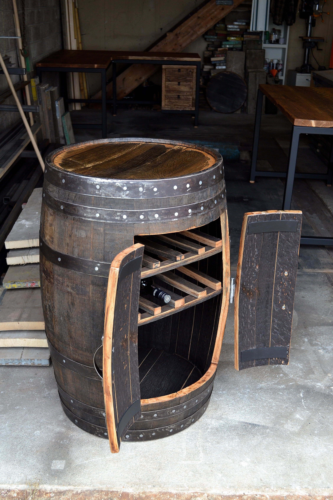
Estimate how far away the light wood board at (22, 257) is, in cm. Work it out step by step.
Opposite edges: (6, 257), (39, 255)
Actual size ≈ 18.8 cm
Apparent size = √((39 − 6)² + (257 − 255)²) = 33 px
Focal length ≈ 470 px
Distance = focal length × actual size ÷ apparent size = 470 × 18.8 ÷ 33 = 267.8 cm
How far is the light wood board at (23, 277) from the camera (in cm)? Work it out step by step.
Opposite edges: (3, 280), (39, 278)
Actual size ≈ 20.8 cm
Apparent size = √((39 − 3)² + (280 − 278)²) = 36 px
Distance = focal length × actual size ÷ apparent size = 470 × 20.8 ÷ 36 = 271.6 cm
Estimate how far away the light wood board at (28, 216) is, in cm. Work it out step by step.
Opposite edges: (34, 188), (31, 247)
Actual size ≈ 34.7 cm
Apparent size = √((34 − 31)² + (247 − 188)²) = 59 px
Distance = focal length × actual size ÷ apparent size = 470 × 34.7 ÷ 59 = 276.4 cm
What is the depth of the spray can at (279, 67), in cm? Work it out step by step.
Opposite edges: (280, 59), (278, 77)
Actual size ≈ 34.4 cm
Apparent size = √((280 − 278)² + (77 − 59)²) = 18 px
Distance = focal length × actual size ÷ apparent size = 470 × 34.4 ÷ 18 = 898.2 cm
